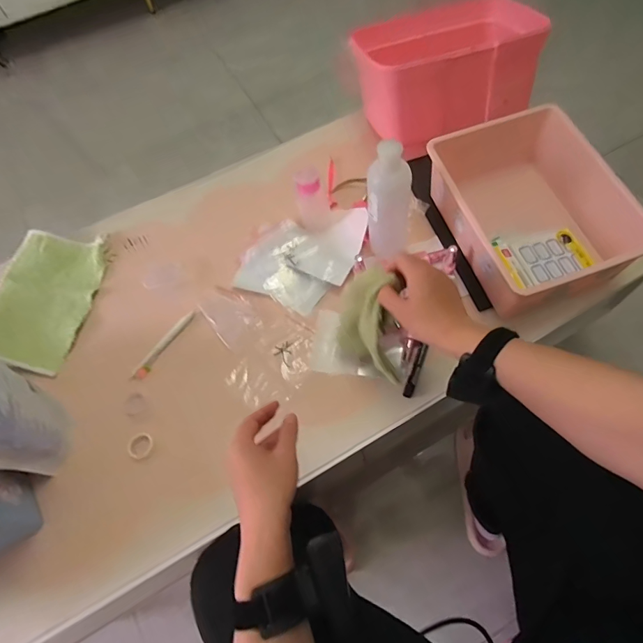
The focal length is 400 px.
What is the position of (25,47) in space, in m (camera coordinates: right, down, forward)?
(-1.129, -1.059, 1.732)

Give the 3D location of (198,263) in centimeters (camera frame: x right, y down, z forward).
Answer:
(-20.6, -9.8, 72.5)

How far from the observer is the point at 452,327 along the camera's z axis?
0.40 metres

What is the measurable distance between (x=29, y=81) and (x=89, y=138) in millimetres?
358

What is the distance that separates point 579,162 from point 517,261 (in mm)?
182

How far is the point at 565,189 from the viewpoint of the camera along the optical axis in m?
0.65

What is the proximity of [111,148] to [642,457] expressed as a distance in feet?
6.00

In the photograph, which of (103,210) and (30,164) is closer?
(103,210)

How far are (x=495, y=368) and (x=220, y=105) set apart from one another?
5.000 feet

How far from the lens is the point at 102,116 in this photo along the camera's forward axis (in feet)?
5.51

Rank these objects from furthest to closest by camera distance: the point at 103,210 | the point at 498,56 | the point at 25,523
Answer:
the point at 103,210 > the point at 498,56 > the point at 25,523

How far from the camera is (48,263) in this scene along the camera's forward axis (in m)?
0.75

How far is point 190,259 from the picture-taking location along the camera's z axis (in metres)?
0.73

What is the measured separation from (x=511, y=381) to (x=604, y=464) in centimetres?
10.1

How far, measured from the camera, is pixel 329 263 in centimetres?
68.0

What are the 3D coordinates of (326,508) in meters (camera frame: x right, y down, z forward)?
(0.014, 0.383, 0.811)

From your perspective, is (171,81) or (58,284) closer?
(58,284)

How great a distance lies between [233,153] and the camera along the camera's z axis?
1450 mm

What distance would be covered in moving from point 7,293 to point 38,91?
1.45m

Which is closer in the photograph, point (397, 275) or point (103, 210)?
point (397, 275)

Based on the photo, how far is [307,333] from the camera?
65.1 centimetres

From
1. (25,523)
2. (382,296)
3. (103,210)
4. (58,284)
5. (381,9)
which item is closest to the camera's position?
(382,296)

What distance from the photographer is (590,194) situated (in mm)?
600
